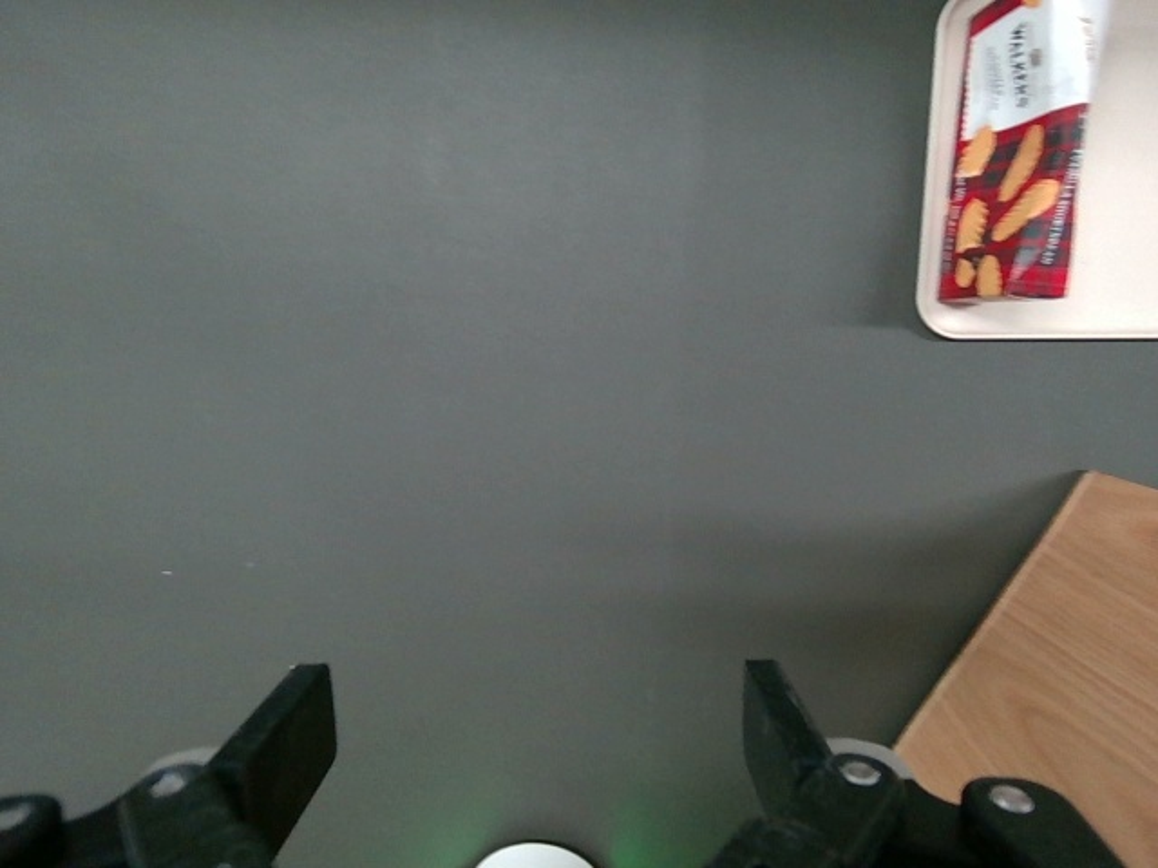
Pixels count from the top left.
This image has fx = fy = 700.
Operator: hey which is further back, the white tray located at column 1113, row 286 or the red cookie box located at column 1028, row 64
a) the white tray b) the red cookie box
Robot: a)
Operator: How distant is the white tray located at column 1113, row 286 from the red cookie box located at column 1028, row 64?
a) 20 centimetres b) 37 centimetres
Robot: a)
